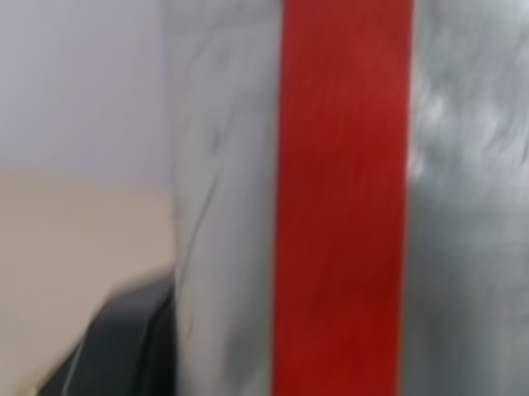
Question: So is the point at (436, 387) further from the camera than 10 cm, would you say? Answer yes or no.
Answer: No.

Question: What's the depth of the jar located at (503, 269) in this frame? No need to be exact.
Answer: 6 cm.

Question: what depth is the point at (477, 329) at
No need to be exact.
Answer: 6 cm.

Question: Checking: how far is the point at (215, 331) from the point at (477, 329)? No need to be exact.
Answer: 2 cm.

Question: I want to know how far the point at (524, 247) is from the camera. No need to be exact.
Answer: 6 cm.

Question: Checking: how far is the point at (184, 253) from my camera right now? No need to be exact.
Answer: 7 cm.

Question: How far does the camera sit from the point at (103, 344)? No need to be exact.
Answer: 7 cm.

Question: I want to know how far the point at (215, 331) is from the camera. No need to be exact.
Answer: 6 cm.

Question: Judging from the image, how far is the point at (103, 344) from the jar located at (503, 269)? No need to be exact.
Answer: 4 cm.

